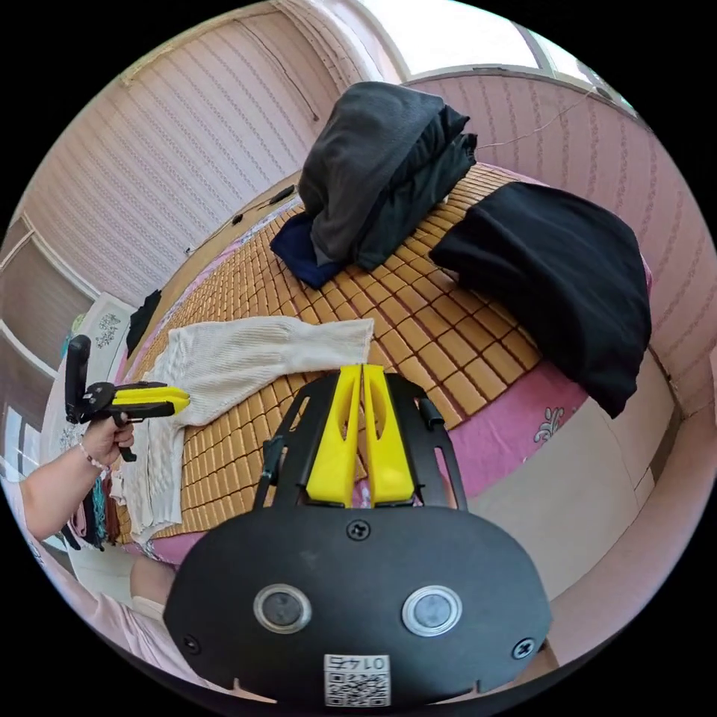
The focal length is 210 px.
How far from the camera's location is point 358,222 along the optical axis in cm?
28.9

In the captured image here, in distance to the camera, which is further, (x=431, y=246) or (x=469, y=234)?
(x=431, y=246)

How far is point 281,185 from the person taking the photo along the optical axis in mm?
1094

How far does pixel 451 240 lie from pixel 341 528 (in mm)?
290

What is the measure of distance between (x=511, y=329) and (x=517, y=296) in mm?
41

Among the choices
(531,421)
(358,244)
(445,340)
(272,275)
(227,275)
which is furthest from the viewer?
(227,275)

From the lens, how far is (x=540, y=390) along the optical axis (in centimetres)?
17.4

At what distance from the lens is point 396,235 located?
0.318 metres

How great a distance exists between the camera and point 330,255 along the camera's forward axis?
0.347m

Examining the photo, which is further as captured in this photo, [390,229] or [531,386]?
[390,229]

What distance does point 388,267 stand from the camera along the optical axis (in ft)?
1.064

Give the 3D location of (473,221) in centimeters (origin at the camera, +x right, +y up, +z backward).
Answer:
(14.2, 17.4, -19.5)

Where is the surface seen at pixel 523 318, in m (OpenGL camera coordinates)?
(0.196, 0.055, -0.196)

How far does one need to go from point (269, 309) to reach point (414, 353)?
32.4 centimetres

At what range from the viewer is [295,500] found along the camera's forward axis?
55 millimetres

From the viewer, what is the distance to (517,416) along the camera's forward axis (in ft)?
0.584

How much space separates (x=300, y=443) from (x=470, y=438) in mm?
187

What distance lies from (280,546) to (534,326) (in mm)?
277

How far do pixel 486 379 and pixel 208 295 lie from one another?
0.892 meters

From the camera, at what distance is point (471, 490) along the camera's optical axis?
17.4 cm

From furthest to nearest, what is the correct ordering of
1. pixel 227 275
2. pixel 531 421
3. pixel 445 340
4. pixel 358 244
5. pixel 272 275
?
pixel 227 275, pixel 272 275, pixel 358 244, pixel 445 340, pixel 531 421

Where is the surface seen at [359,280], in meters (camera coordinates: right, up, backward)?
(0.006, 0.143, -0.337)

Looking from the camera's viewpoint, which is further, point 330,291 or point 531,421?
point 330,291
